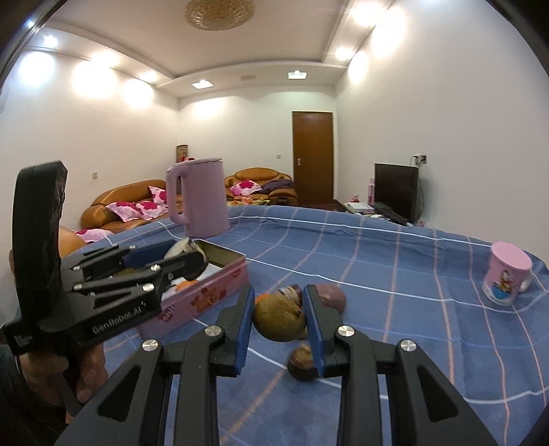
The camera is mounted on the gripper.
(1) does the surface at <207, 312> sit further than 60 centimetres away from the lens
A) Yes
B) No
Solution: B
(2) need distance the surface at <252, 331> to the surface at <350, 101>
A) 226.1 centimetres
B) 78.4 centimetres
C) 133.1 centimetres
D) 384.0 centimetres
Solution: D
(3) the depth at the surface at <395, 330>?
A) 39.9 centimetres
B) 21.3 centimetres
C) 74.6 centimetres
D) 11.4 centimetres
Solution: B
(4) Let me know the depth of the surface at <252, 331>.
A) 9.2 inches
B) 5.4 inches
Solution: A
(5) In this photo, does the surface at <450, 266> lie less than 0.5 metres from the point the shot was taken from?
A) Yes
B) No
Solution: A
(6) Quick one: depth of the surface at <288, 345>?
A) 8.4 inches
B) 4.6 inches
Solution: A
